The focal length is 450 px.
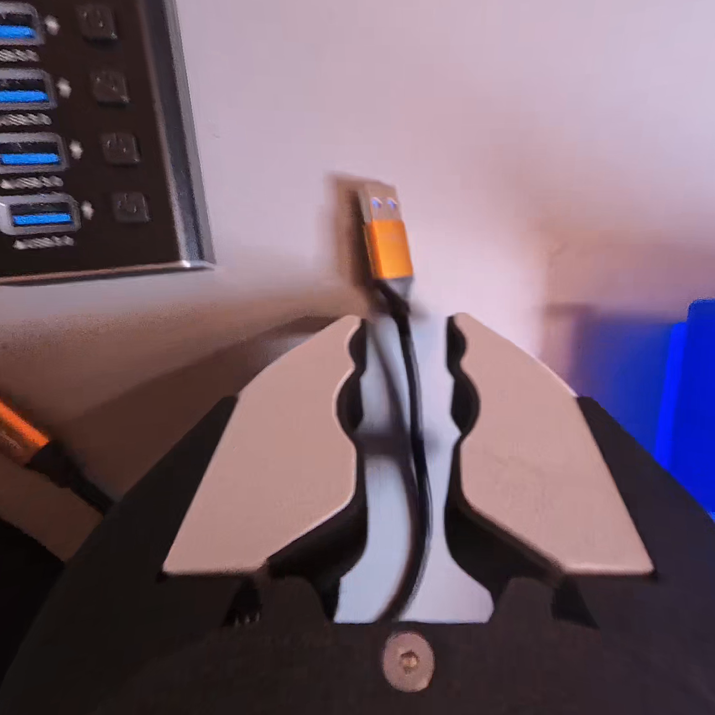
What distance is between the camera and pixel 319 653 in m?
0.052

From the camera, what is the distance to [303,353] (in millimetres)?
111

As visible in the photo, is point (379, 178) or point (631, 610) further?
point (379, 178)

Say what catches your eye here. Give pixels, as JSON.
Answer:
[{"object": "limp cable", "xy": [417, 422]}]

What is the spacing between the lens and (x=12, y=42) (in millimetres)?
107

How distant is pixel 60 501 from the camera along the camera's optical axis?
146 mm

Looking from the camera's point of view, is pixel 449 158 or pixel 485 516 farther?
pixel 449 158

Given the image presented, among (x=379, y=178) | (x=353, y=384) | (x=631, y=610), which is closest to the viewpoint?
(x=631, y=610)

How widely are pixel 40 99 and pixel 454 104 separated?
0.111 meters

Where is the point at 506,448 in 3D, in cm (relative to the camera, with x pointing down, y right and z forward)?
(1.7, 2.8, 8.0)

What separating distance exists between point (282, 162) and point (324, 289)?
0.133 ft

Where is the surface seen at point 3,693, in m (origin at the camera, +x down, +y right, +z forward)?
(0.038, -0.040, 0.057)

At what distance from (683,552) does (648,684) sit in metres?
0.023

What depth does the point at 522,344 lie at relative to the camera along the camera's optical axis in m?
0.156

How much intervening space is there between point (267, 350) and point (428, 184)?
0.249 feet

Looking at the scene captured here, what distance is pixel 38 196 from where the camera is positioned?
11.2 cm

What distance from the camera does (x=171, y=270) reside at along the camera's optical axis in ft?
0.392

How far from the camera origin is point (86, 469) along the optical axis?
14.6cm
